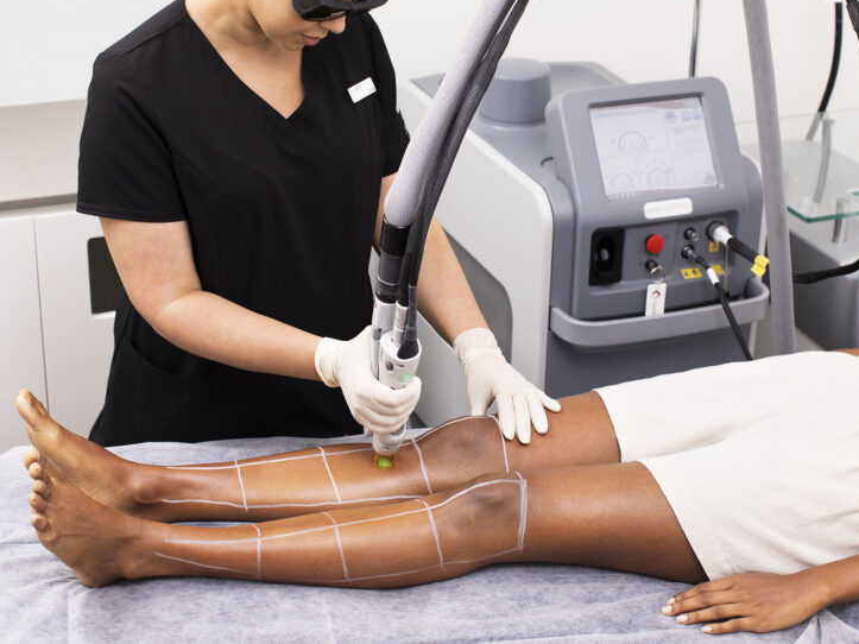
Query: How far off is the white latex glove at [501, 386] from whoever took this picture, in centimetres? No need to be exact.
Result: 243
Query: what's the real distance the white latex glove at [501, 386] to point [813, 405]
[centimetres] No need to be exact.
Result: 43
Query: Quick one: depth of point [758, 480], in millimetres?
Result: 2304
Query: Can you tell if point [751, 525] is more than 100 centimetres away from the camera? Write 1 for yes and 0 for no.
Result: 1
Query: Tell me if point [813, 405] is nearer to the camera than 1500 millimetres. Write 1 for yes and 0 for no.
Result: 0
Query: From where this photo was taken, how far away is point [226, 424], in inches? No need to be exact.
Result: 100
